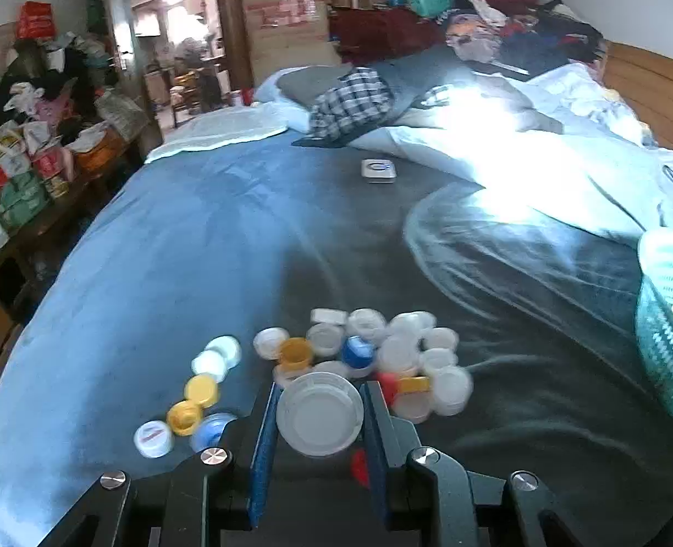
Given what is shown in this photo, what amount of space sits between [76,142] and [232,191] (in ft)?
3.725

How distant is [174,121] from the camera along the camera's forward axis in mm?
3282

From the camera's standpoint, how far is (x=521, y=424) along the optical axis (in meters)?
0.228

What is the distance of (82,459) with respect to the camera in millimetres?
199

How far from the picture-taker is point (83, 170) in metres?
1.125

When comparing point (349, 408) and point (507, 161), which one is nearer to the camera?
point (349, 408)

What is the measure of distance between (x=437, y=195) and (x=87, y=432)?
0.590m

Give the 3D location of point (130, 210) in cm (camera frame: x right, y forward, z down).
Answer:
(-38.9, 55.1, -13.0)

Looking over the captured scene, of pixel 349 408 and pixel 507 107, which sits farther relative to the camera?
pixel 507 107

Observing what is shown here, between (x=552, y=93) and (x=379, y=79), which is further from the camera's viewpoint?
(x=552, y=93)

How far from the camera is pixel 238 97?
161.4cm

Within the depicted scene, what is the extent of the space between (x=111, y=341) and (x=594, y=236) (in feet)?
2.517

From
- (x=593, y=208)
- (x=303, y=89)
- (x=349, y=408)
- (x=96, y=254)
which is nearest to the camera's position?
(x=349, y=408)

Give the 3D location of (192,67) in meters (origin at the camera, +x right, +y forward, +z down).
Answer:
(-1.668, 3.262, -2.540)

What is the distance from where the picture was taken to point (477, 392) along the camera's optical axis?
256mm

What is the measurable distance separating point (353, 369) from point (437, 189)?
41.4 cm

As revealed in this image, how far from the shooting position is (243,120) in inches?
38.08

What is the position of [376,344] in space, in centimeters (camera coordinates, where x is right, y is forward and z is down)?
(3.5, 28.7, 6.1)

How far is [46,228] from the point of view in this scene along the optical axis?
0.826 m

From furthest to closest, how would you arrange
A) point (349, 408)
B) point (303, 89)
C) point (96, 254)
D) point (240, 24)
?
point (240, 24)
point (303, 89)
point (96, 254)
point (349, 408)

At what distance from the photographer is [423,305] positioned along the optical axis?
34.4cm

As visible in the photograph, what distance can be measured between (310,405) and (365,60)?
1.594 m

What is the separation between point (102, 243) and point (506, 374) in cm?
59.9
